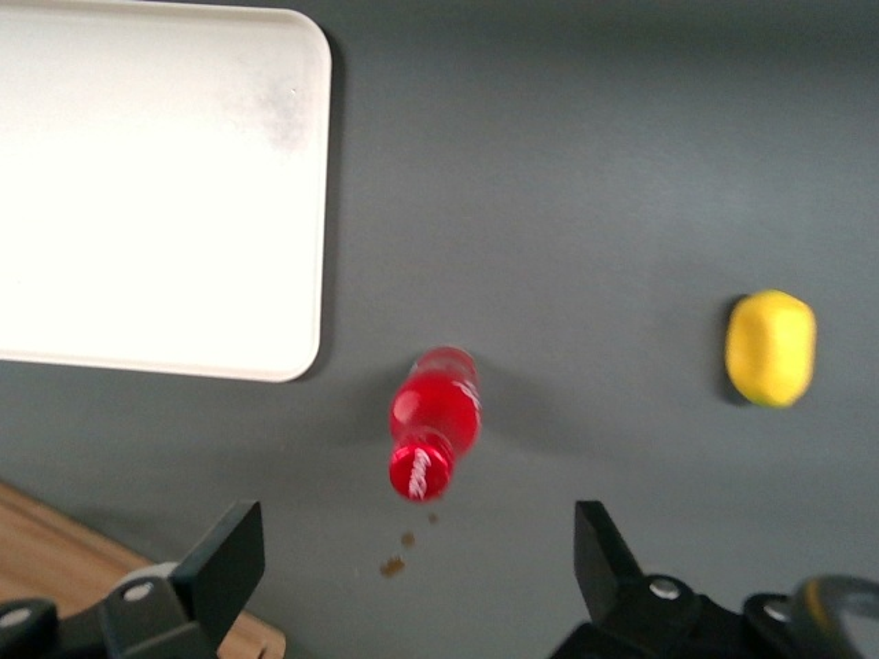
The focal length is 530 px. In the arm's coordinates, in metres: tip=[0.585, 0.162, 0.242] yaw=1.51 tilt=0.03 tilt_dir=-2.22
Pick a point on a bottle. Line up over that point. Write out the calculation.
Bottle: pixel (434, 408)
Spot straight below the gripper: (431, 423)
Gap right in the image ~ 0.000 m
Gap up in the image ~ 0.000 m
Image right, in the arm's axes = (cos(yaw), sin(yaw)) = (cos(1.51), sin(1.51)) = (0.061, 0.998)
Image up, in the arm's axes = (-sin(yaw), cos(yaw)) = (-0.998, 0.061)
Move = gap right * image right + gap up * image up = 0.000 * (0.061, 0.998) + 0.000 * (-0.998, 0.061) = (0.000, 0.000) m
New position = tip + move = (0.585, 0.162) + (0.000, 0.000) = (0.585, 0.162) m
Length of the move = sqrt(0.000**2 + 0.000**2) = 0.000 m
Already lined up (within 0.02 m)? 0.000 < 0.02, so yes
